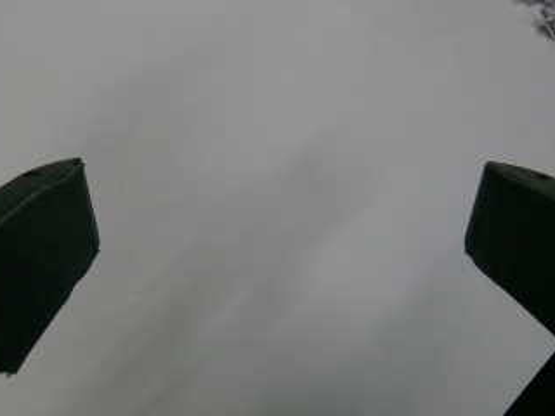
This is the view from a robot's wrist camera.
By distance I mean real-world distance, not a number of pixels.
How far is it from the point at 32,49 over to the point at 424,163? Roughly 21 cm
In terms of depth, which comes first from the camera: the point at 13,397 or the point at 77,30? The point at 13,397
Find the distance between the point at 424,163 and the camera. Roughly 19 cm
